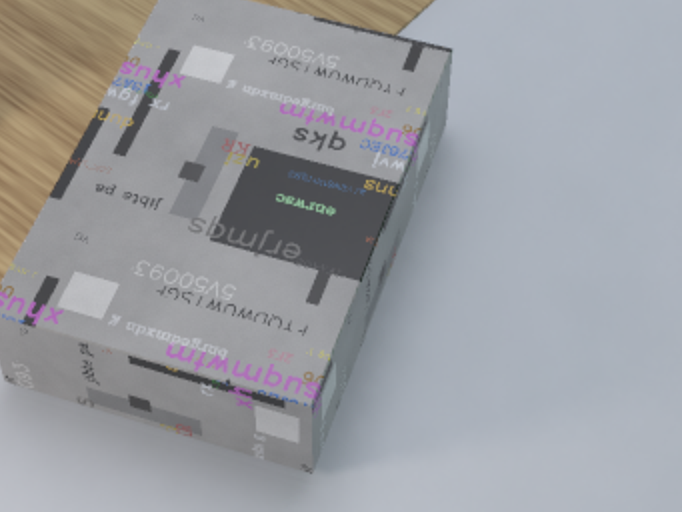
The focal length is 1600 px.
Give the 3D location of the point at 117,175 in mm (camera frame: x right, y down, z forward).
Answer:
(-105, -38, 745)

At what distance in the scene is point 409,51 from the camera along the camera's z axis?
0.792m

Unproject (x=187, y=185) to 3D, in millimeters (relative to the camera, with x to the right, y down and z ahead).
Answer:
(-72, -33, 741)

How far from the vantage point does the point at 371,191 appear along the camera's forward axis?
740 mm

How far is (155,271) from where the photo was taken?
0.712 meters

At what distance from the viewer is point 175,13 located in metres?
0.807

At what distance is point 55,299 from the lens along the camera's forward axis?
70.3 centimetres

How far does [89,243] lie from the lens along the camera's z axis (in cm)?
72.1

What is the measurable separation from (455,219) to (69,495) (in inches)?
9.38

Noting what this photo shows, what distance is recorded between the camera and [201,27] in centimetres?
80.1

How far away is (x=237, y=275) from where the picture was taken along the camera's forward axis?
2.334ft

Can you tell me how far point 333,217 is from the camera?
2.398ft

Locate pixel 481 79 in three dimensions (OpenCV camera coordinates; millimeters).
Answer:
(76, -96, 865)
